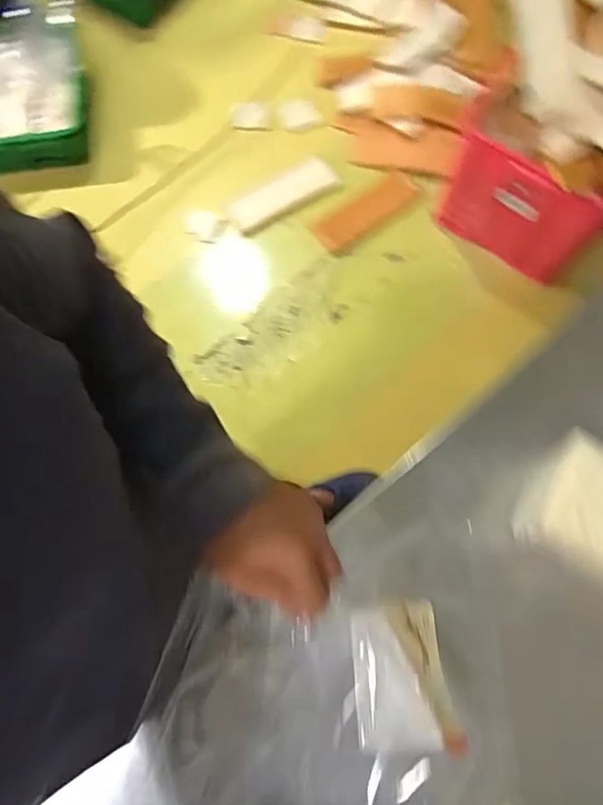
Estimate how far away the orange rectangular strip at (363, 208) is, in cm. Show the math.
Edges: (320, 243), (410, 180)
True size ≈ 35.7 cm
Size in pixels = sqrt((410 - 320)^2 + (243 - 180)^2) = 110 px
Focal length ≈ 540 px
Distance from the camera = focal length * true size / size in pixels = 540 * 35.7 / 110 = 175.3 cm
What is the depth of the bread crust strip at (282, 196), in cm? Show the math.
Edges: (230, 224), (331, 168)
True size ≈ 38.0 cm
Size in pixels = sqrt((331 - 230)^2 + (224 - 168)^2) = 115 px
Distance from the camera = focal length * true size / size in pixels = 540 * 38.0 / 115 = 178.4 cm
